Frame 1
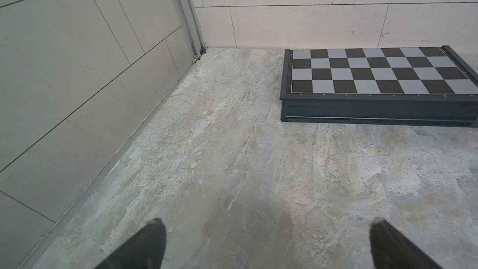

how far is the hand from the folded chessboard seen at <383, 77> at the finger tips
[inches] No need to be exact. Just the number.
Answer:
10
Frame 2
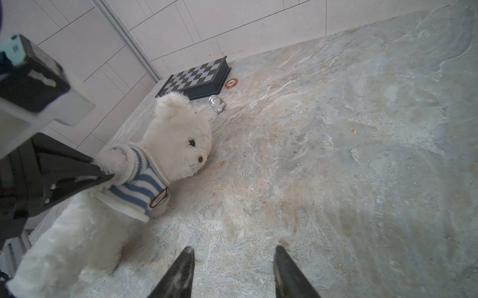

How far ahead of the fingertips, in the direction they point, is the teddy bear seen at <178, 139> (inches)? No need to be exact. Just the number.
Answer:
8
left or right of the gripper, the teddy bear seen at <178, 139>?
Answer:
left
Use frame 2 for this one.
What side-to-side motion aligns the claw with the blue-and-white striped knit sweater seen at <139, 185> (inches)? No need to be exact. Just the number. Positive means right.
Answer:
-5
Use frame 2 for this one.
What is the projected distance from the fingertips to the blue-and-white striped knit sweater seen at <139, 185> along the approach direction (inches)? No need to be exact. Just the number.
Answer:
6
